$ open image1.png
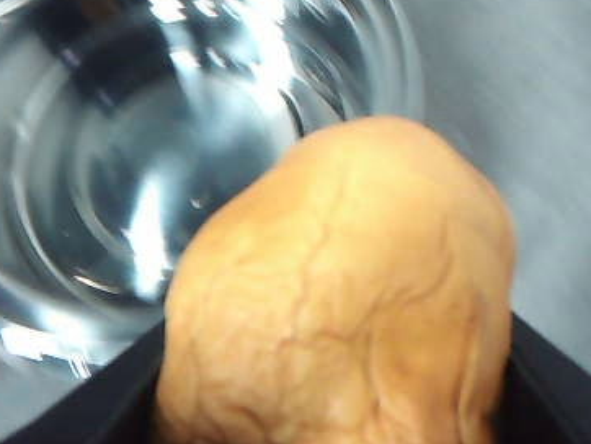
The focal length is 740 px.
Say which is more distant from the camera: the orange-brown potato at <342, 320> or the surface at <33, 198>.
That's the surface at <33, 198>.
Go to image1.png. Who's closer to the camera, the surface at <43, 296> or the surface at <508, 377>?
The surface at <508, 377>, I think.
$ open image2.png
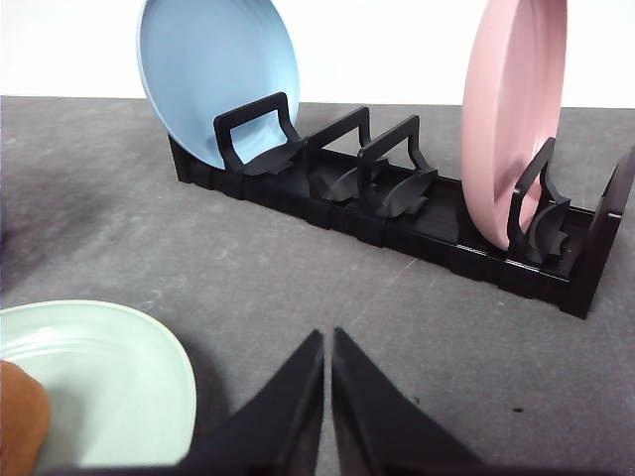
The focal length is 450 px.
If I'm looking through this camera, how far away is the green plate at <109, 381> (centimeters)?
Roughly 25.6 cm from the viewpoint.
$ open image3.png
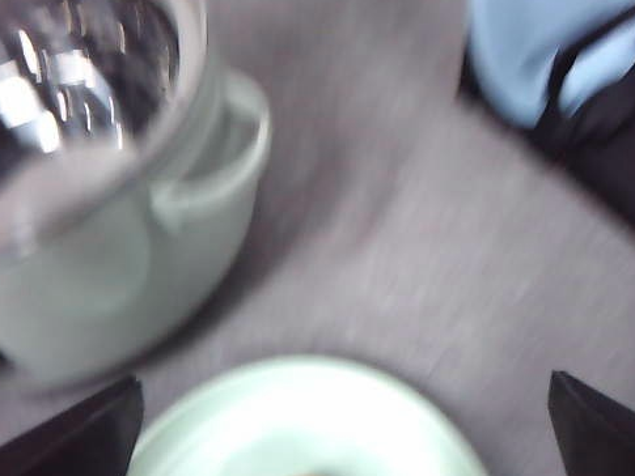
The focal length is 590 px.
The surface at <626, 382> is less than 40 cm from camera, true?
Yes
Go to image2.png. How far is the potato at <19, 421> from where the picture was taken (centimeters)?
It's roughly 20.3 cm from the lens.
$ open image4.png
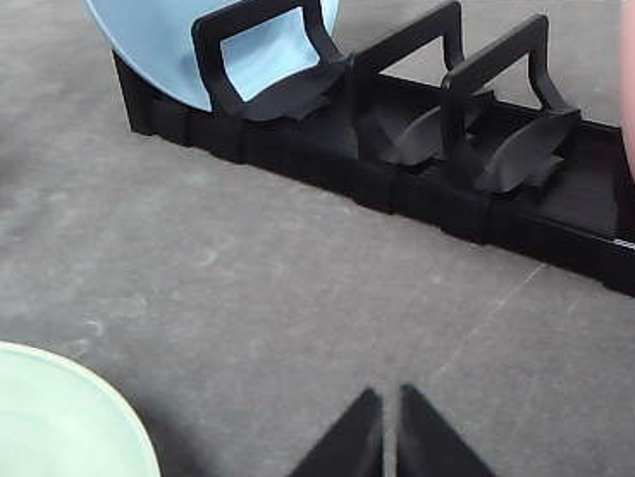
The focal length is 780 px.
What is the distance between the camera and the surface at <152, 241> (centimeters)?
Around 39.2 cm.
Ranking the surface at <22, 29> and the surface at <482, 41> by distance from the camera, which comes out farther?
Farther: the surface at <22, 29>
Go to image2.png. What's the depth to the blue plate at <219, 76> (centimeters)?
Approximately 46.8 cm.
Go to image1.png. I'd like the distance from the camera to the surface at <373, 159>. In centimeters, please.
Roughly 9.5 cm.
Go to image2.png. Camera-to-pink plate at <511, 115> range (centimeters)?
35.4 cm, roughly.
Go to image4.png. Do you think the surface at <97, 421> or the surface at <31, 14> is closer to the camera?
the surface at <97, 421>
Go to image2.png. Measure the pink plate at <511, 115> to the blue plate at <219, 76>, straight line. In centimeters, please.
approx 28.9 cm
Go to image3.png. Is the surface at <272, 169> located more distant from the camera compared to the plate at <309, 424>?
Yes
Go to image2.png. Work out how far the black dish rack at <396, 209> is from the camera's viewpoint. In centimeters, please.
38.3 cm.
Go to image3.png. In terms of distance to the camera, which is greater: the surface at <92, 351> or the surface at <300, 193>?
The farther one is the surface at <300, 193>.
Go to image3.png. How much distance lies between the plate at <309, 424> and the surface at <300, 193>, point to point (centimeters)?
That's roughly 15.9 cm.
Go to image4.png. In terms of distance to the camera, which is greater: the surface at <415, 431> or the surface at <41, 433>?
The surface at <41, 433> is the more distant one.
